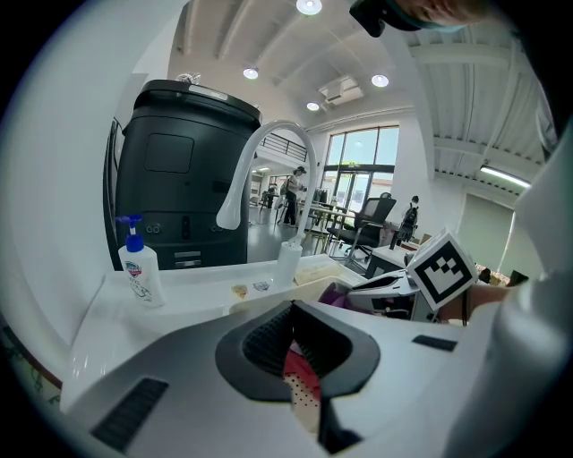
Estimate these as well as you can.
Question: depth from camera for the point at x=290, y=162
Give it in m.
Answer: around 6.059 meters

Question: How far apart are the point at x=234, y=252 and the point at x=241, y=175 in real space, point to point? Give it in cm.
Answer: around 49.8 centimeters

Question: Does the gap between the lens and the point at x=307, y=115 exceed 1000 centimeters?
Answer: no

